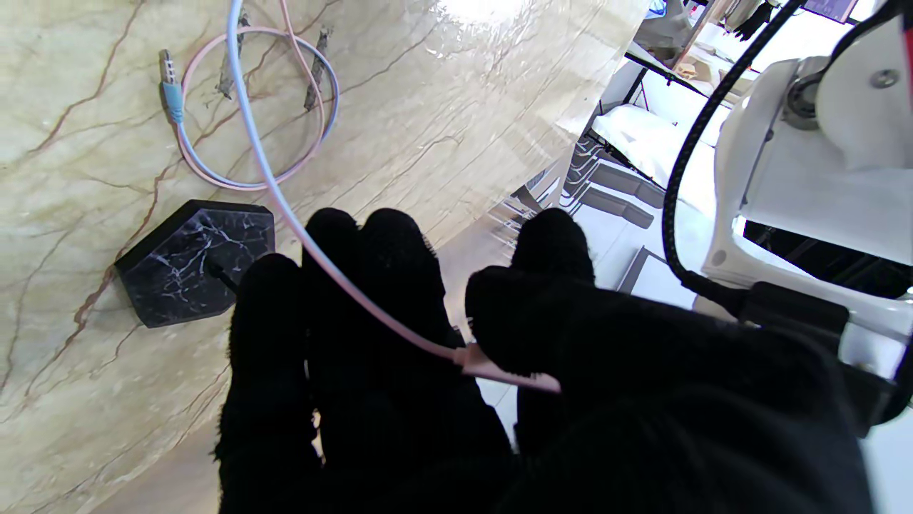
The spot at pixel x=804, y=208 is 25 centimeters above the table.
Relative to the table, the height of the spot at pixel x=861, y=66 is 23 centimeters.
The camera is 19 centimeters above the table.
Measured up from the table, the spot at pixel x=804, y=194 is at 25 centimeters.
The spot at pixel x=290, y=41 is 0 centimeters above the table.
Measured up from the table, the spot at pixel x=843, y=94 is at 23 centimeters.
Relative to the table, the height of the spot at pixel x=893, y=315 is 29 centimeters.
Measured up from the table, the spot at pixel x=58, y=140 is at 0 centimeters.
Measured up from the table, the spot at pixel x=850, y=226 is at 27 centimeters.
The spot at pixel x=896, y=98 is 24 centimeters above the table.
